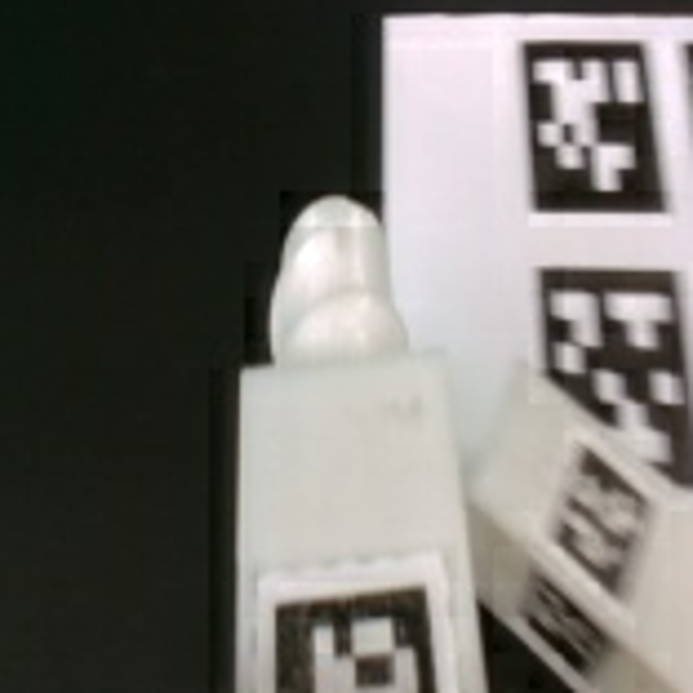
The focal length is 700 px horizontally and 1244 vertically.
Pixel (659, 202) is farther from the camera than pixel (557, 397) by 59 millimetres.
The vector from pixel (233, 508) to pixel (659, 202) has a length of 159 millimetres.
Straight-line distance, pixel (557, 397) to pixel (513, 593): 33 millimetres.
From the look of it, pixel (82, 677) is 198 millimetres from the camera.
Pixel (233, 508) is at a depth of 214 millimetres.
